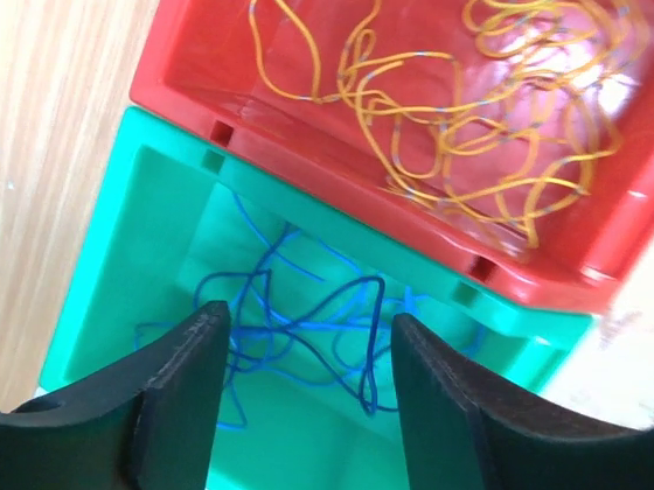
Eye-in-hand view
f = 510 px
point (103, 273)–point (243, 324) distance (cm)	8.9
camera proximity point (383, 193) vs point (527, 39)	point (383, 193)
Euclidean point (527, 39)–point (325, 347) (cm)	16.1
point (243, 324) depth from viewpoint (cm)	25.5
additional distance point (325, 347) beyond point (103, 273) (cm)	6.9
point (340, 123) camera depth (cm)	22.2
